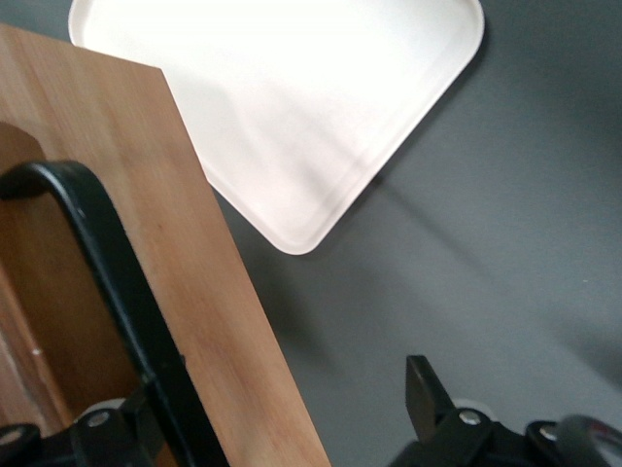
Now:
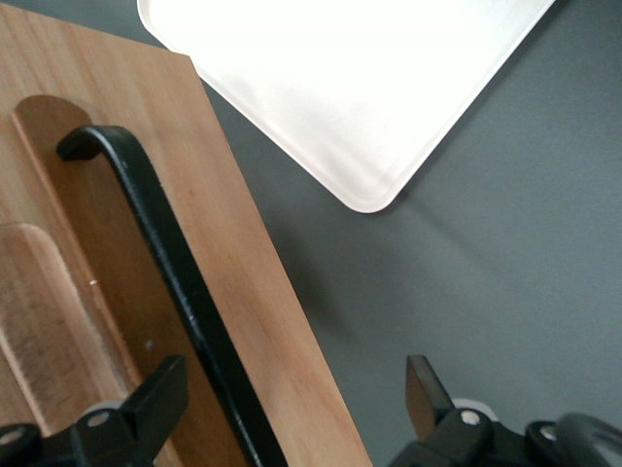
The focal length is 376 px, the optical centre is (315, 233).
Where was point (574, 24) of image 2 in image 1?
[479, 94]
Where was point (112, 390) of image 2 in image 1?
out of view
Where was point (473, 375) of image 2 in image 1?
[393, 411]
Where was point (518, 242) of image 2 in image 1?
[432, 290]
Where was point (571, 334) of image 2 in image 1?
[478, 377]
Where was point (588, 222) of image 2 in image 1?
[492, 275]
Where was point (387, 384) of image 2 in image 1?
[314, 417]
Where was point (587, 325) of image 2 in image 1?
[491, 369]
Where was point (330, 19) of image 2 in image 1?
[261, 64]
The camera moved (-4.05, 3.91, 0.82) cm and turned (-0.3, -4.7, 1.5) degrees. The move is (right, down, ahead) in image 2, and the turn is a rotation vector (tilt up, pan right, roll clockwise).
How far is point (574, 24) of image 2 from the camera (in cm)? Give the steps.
In image 1: (479, 94)
Lens distortion: small
Corrected for the turn = (479, 94) rotated by (0.3, 4.7, -1.5) degrees = (514, 81)
Shift in x = 514 - 574 = -60 px
Pixels from centre = 514 - 315 = 199 px
Depth = (focal length × move right - pixels from centre × move ahead) / shift = (376 × (-4.05) - 199 × 0.82) / (-60) = (-1522.8 - 163.18) / (-60) = -1685.98 / (-60) = 28.1 cm
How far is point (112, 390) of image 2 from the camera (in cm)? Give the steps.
In image 1: out of view, so can't triangulate
Estimated depth ≈ 14.2 cm
